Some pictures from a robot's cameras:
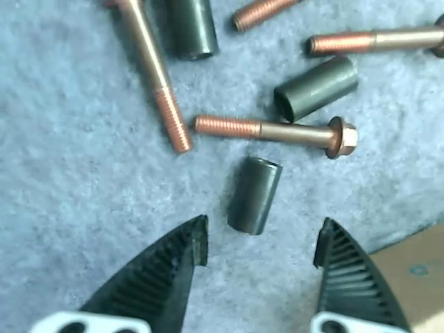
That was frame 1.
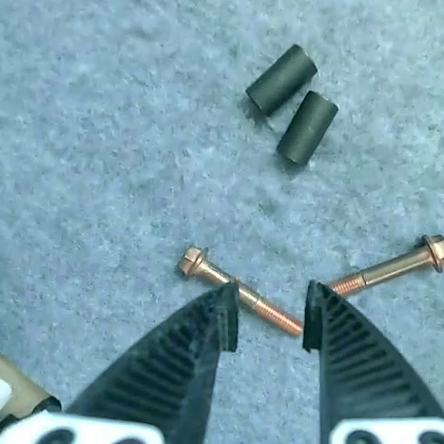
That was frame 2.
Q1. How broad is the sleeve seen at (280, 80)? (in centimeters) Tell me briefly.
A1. Approximately 1.7 cm.

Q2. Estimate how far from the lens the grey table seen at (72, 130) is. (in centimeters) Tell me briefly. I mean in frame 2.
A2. Approximately 23.3 cm.

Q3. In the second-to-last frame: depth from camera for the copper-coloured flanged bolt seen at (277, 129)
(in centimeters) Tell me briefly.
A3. Approximately 14.3 cm.

